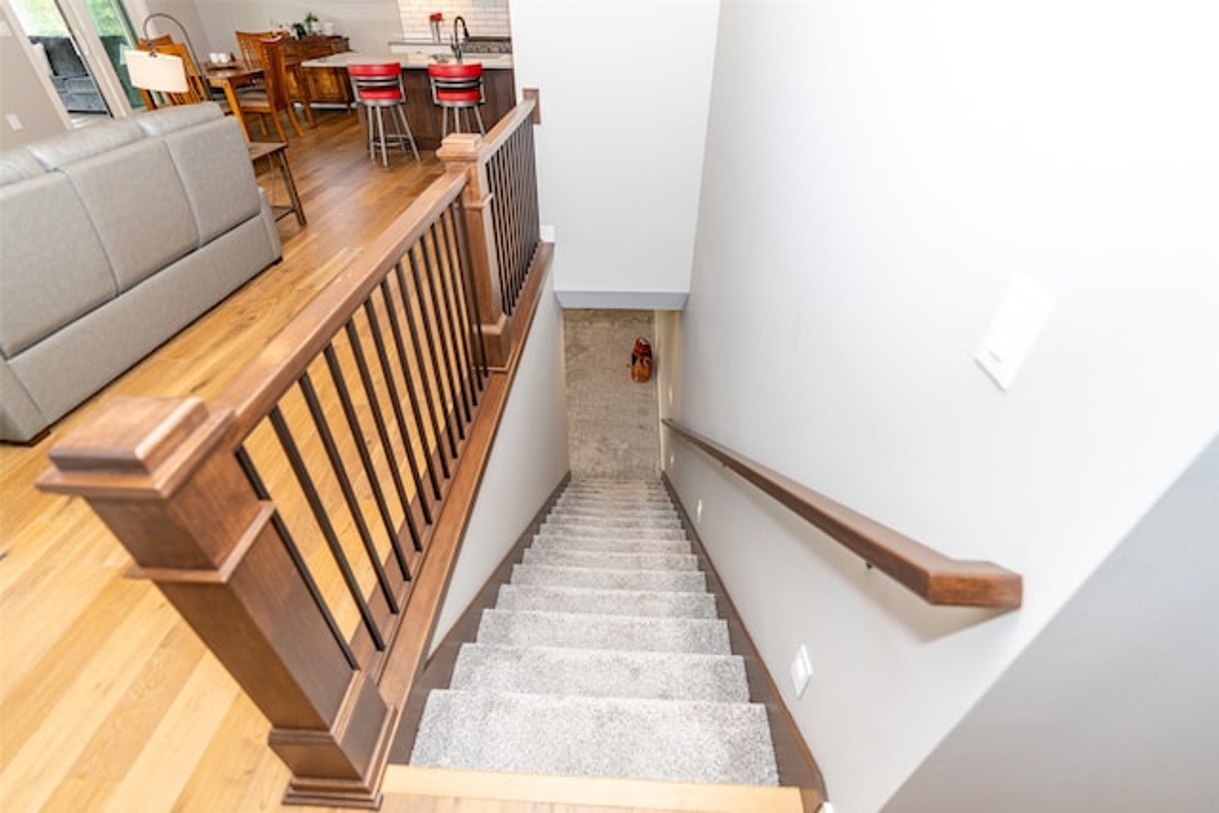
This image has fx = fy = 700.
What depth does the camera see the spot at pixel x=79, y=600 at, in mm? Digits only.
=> 1461
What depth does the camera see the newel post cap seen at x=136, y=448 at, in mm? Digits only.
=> 662
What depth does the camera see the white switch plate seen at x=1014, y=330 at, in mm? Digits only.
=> 745
